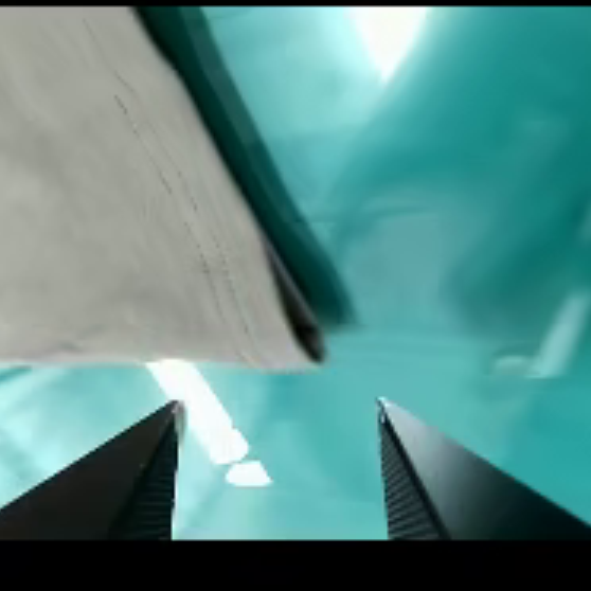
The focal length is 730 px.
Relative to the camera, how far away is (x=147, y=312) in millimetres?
232

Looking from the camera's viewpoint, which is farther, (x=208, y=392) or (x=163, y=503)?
(x=208, y=392)

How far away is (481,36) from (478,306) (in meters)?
0.065

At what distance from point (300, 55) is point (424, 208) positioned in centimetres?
4.4

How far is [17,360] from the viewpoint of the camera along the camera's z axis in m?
0.286

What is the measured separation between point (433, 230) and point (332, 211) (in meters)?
0.025

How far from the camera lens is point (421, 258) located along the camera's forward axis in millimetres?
178

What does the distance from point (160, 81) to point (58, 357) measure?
138mm

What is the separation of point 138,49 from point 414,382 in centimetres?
11.4

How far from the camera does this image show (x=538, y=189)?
155 mm

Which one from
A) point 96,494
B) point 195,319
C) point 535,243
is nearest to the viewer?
point 96,494

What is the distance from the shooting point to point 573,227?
0.157 meters

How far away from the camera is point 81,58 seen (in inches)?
6.92

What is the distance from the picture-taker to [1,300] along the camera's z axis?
0.858ft

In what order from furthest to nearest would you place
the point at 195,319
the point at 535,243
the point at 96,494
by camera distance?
the point at 195,319 → the point at 535,243 → the point at 96,494

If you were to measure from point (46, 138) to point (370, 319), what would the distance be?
10.2 centimetres

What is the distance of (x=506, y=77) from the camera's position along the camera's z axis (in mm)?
143

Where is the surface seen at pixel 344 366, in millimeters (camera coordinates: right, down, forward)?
(14, 21, 213)

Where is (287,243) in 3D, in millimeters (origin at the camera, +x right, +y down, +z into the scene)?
(-2, -14, 191)

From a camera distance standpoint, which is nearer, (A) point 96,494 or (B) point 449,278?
(A) point 96,494

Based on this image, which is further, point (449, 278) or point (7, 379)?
point (7, 379)

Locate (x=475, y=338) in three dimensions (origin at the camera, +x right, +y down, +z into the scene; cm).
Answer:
(4.5, 1.1, 18.7)

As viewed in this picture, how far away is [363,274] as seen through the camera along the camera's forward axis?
18.8 cm
